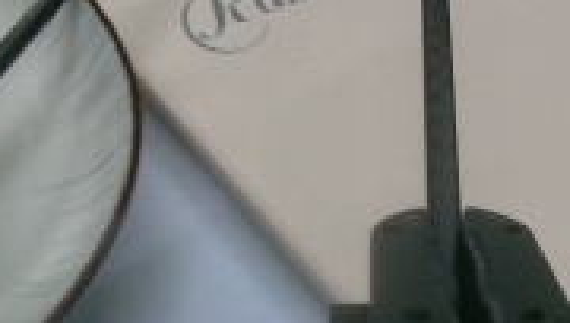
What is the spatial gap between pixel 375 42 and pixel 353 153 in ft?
0.177

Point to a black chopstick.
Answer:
(432, 36)

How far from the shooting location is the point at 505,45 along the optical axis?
266 millimetres

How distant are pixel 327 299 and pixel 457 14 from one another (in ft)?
0.464

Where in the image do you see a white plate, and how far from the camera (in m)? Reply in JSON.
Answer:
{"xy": [26, 210], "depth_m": 0.182}

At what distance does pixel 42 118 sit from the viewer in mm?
197

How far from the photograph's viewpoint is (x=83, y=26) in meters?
0.198

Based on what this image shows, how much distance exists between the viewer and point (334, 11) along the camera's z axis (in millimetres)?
261

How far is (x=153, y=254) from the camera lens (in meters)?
0.190

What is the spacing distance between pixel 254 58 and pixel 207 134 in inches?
1.50

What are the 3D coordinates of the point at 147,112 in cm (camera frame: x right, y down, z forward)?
(-4.1, -1.4, 21.9)

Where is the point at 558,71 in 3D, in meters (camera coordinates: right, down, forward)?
(0.108, -0.036, 0.263)

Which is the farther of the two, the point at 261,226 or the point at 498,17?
the point at 498,17

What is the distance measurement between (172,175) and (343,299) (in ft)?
0.207

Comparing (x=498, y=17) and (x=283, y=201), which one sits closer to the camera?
(x=283, y=201)

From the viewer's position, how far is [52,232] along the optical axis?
17.5cm

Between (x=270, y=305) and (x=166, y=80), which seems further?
(x=166, y=80)

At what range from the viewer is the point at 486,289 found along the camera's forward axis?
82 mm

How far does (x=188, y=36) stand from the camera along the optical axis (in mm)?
241
